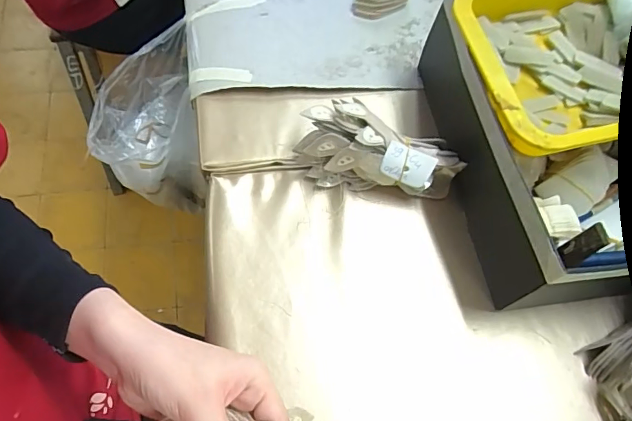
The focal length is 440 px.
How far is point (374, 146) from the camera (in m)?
0.44
